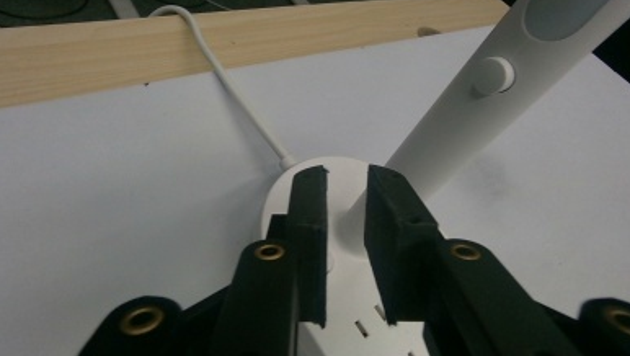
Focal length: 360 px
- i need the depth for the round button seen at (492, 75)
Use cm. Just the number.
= 9.1
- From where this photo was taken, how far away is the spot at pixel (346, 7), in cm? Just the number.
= 39.7
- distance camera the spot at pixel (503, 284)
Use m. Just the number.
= 0.061
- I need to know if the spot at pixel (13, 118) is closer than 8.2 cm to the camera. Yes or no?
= no
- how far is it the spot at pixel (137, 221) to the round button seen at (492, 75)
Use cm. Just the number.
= 17.4
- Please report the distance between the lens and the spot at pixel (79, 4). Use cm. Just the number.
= 111.9
